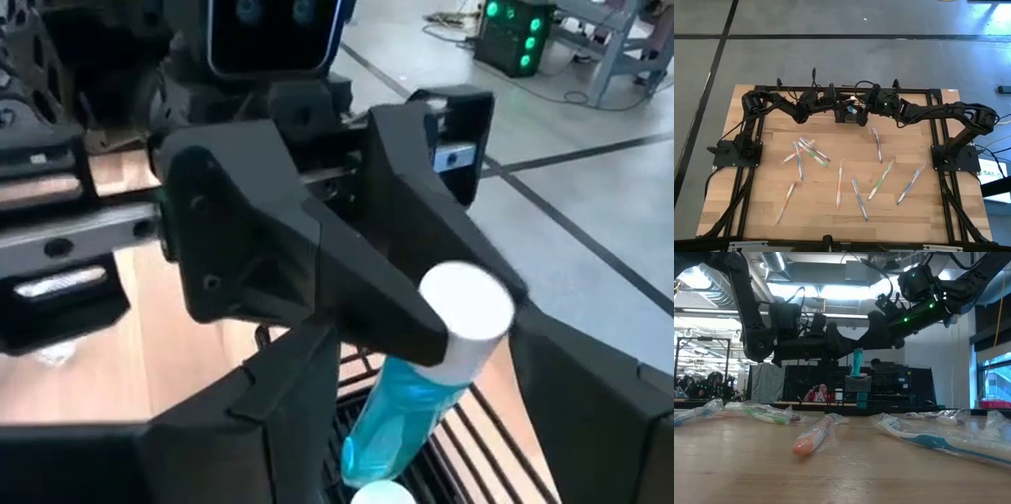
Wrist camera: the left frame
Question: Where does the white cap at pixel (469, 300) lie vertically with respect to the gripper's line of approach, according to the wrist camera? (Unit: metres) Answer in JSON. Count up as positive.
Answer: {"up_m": 0.008}

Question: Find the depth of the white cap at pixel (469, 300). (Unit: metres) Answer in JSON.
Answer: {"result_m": 0.103}

